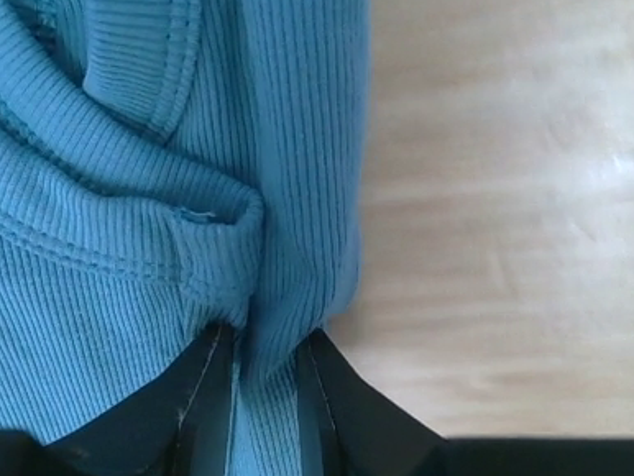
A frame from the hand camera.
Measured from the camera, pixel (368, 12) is 12.0cm away.
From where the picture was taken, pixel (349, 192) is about 13.0cm away.
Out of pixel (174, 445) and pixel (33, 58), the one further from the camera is pixel (33, 58).
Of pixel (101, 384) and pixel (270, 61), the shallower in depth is pixel (270, 61).
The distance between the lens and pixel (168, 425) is 8.4cm.
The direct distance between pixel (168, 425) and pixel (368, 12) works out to 8.1cm.
